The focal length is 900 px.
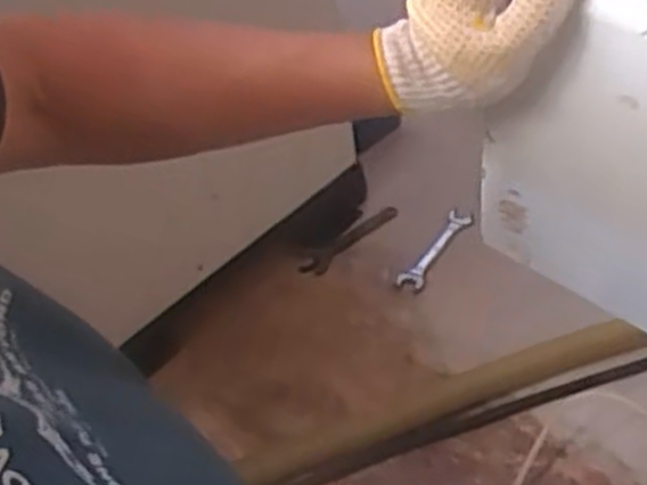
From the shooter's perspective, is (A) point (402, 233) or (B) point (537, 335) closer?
(B) point (537, 335)

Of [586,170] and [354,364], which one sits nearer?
[586,170]

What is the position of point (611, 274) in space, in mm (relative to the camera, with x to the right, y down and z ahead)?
(186, 21, 579)

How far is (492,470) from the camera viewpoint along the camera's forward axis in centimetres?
159.3

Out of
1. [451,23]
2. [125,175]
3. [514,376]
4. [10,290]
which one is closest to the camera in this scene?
[10,290]

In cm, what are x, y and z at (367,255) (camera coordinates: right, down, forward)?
(9.2, 2.8, 189.9)

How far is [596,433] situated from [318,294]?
1.998ft

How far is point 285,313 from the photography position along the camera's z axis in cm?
184.3

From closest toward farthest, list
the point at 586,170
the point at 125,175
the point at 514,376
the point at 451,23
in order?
the point at 451,23
the point at 586,170
the point at 125,175
the point at 514,376

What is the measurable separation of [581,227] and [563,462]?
3.649 ft

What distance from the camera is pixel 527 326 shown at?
1.75 meters

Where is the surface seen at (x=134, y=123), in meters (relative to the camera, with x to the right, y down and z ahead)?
(-0.109, -0.069, 0.527)

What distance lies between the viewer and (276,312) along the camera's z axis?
184.4cm

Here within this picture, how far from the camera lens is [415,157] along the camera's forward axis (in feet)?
6.47

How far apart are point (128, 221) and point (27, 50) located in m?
1.07

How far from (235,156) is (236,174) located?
3.2 cm

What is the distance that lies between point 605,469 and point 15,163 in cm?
131.1

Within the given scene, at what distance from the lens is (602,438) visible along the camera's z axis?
1576 millimetres

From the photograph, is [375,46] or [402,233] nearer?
[375,46]

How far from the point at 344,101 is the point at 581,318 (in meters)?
1.30

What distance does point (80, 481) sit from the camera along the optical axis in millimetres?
327

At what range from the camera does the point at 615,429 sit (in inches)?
61.91

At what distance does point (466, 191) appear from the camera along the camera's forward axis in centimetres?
195.2
